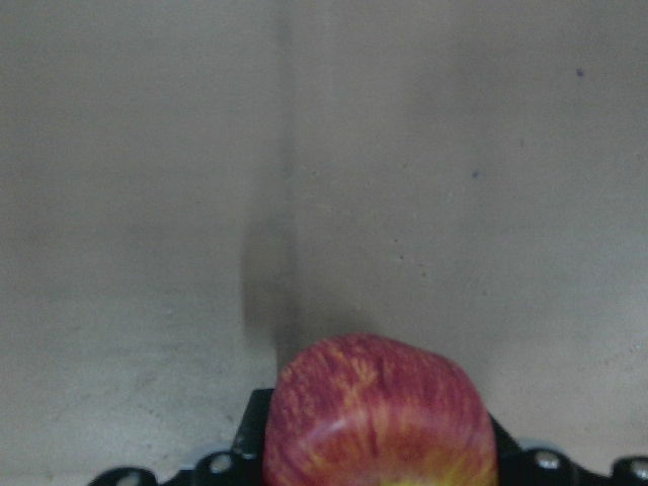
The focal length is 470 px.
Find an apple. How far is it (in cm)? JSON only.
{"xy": [372, 410], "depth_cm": 10.9}
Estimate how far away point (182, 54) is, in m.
0.148
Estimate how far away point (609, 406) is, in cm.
16.9
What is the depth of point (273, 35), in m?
0.149
